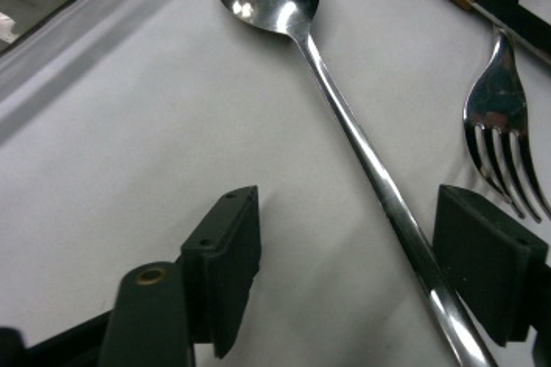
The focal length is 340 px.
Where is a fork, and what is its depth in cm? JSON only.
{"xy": [495, 115], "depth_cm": 12.3}
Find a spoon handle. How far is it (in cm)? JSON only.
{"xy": [473, 358], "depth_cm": 10.1}
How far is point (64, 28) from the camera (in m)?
0.125
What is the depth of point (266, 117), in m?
0.120
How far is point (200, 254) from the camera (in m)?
0.063
